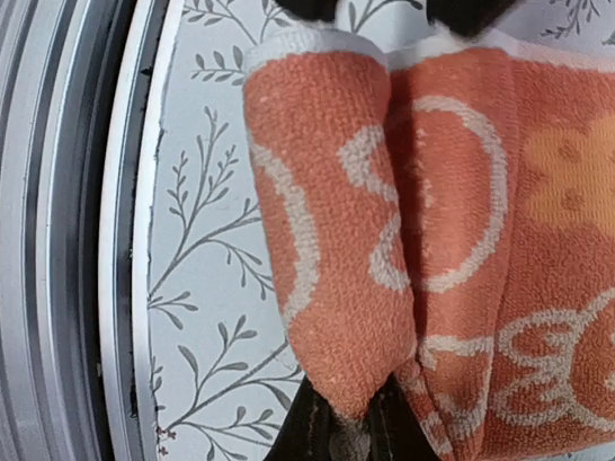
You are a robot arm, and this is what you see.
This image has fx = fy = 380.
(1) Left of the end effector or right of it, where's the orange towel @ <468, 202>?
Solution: right
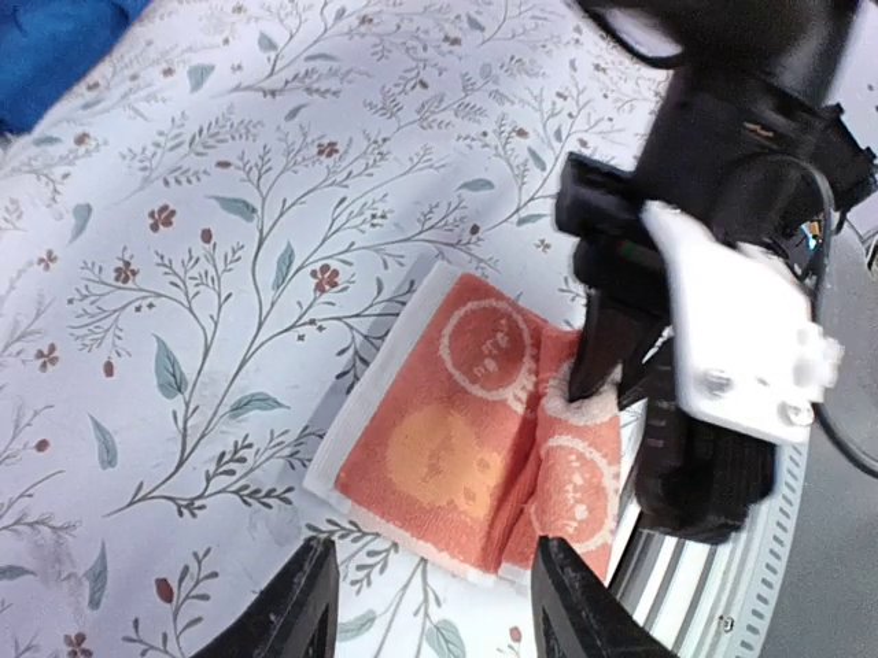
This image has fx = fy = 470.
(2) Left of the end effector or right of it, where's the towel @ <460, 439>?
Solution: right
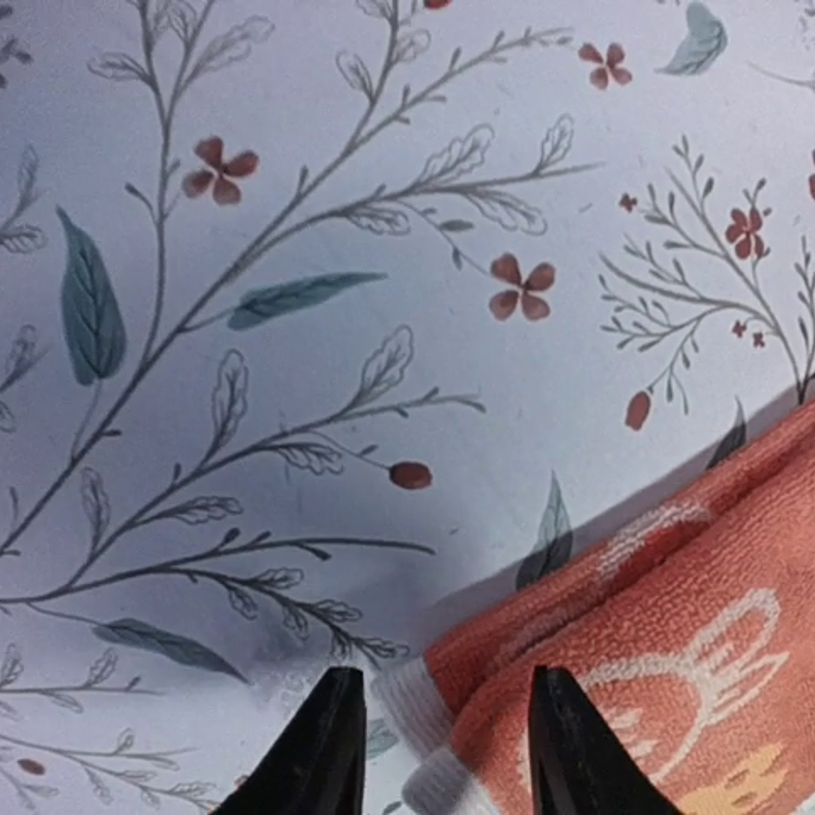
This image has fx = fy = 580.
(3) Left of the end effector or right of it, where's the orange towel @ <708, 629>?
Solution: right
